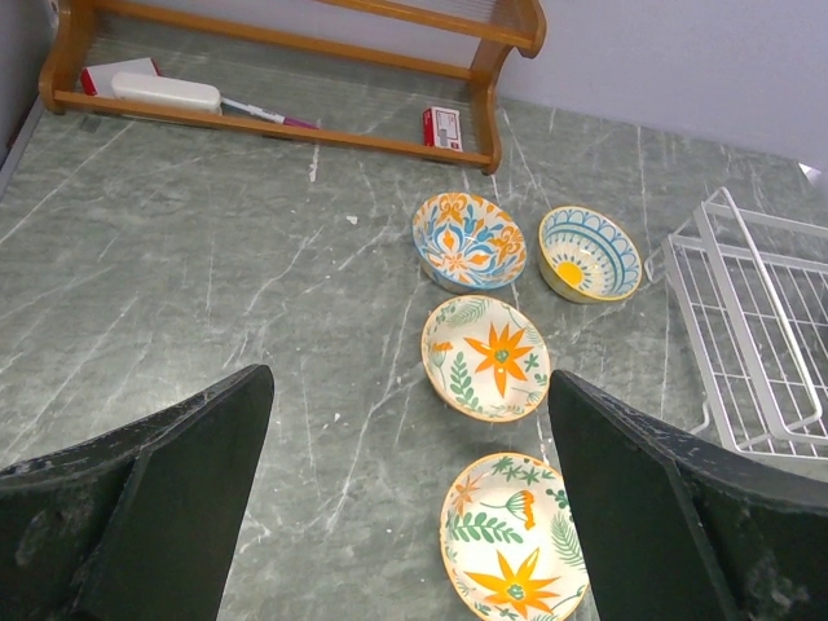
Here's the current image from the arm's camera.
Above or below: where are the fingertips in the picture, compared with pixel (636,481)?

above

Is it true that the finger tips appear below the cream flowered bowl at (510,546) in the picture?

no

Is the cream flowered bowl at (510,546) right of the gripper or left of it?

right

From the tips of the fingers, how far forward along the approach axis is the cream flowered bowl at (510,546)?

3.9 centimeters

